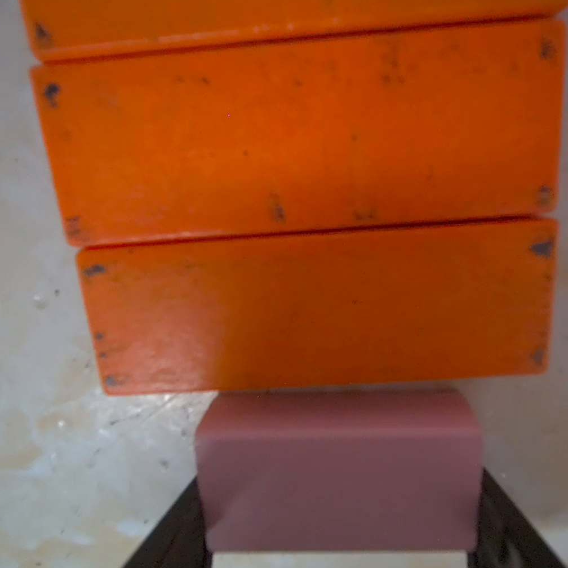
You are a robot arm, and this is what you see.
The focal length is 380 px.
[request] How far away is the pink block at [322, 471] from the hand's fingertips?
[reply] approx. 2.1 centimeters
